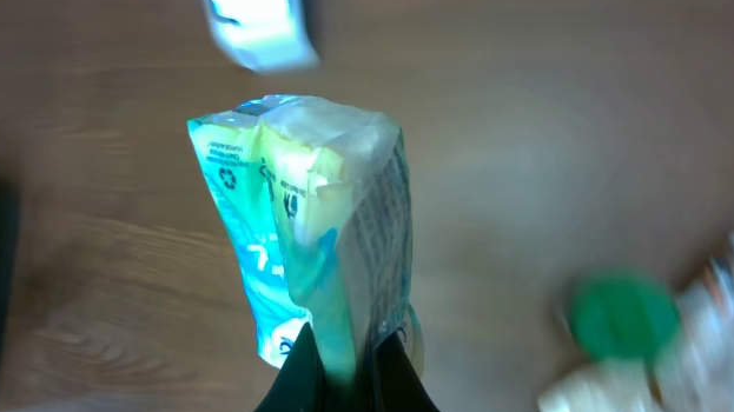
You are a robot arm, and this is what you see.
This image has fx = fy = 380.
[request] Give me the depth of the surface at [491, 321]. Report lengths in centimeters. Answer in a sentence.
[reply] From the viewpoint of this photo, the surface at [491, 321] is 36.1 cm away.
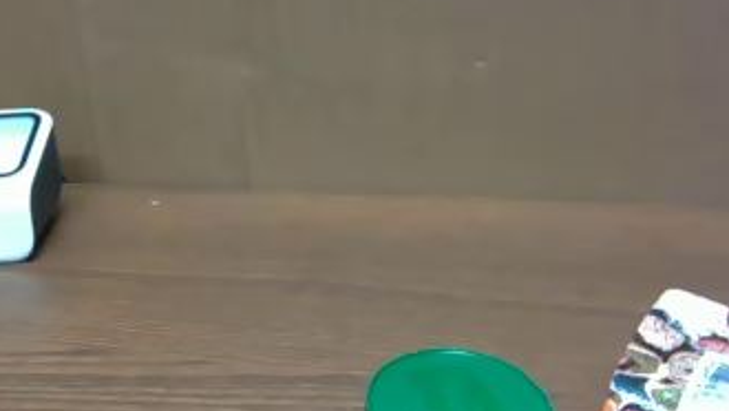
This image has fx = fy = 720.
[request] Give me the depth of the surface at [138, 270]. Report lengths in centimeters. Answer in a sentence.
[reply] From the viewpoint of this photo, the surface at [138, 270] is 50.8 cm away.
